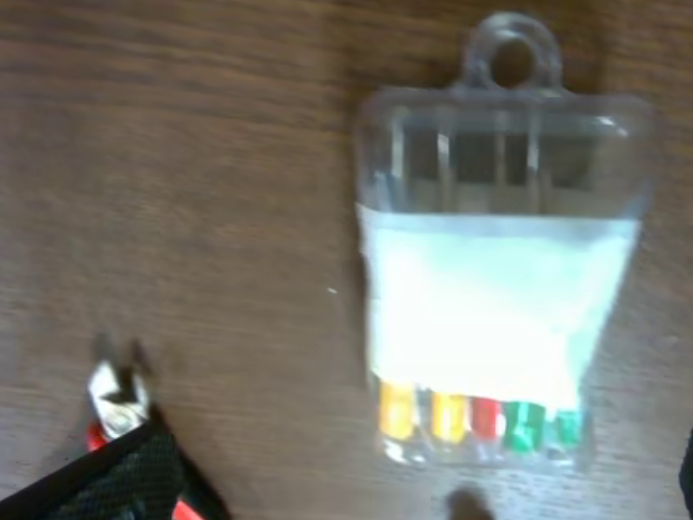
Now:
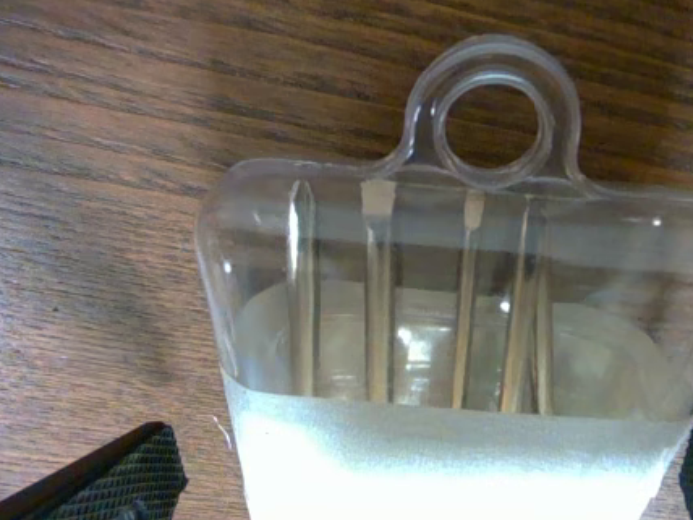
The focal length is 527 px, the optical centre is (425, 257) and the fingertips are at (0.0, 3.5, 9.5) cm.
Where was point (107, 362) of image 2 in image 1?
[264, 250]
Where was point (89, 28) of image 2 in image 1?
[275, 29]
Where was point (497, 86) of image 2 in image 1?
[513, 40]
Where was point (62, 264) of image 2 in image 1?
[242, 180]
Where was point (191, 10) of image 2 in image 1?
[334, 19]
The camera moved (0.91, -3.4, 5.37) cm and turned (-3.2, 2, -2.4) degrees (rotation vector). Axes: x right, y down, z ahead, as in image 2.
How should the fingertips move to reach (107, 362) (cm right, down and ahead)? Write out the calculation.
Match in image 1: (264, 250)
Lens distortion: small
Corrected for the turn = (264, 250) rotated by (3.2, -2, 2.4) degrees = (244, 213)
Shift in y = 213 − 362 = -149 px
Pixels from centre = 213 − 257 = -44 px
Depth = (focal length × move down − pixels from centre × move ahead) / shift = (527 × (-3.4) − (-44) × 5.37) / (-149) = (-1791.8 − (-236.28)) / (-149) = -1555.52 / (-149) = 10.4 cm
Right of the camera = (x − centre x) × depth / focal length = (107 − 425) × 10.4 / 527 = -6.3 cm
Down from the camera = (y − centre y) × depth / focal length = (362 − 257) × 10.4 / 527 = 2.1 cm
From the fingertips = (right, down, depth) − fingertips = (-6.3, 2.1, 10.4) − (0.0, 3.5, 9.5) = (-6.3, -1.4, 0.9) cm
Would the fingertips close on that exact spot? no
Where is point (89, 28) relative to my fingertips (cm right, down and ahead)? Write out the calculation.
Match in image 1: (275, 29)
Lens distortion: small
Corrected for the turn = (275, 29) rotated by (3.2, -2, 2.4) degrees = (261, -16)
Shift in x = 261 − 89 = 172 px
Pixels from centre = 261 − 425 = -164 px
Depth = (focal length × move right − pixels from centre × move ahead) / shift = (527 × 0.91 − (-164) × 5.37) / 172 = (479.57 − (-880.68)) / 172 = 1360.25 / 172 = 7.9 cm
Right of the camera = (x − centre x) × depth / focal length = (89 − 425) × 7.9 / 527 = -5.0 cm
Down from the camera = (y − centre y) × depth / focal length = (28 − 257) × 7.9 / 527 = -3.4 cm
From the fingertips = (right, down, depth) − fingertips = (-5.0, -3.4, 7.9) − (0.0, 3.5, 9.5) = (-5.0, -6.9, -1.6) cm
Would the fingertips close on that exact spot? no
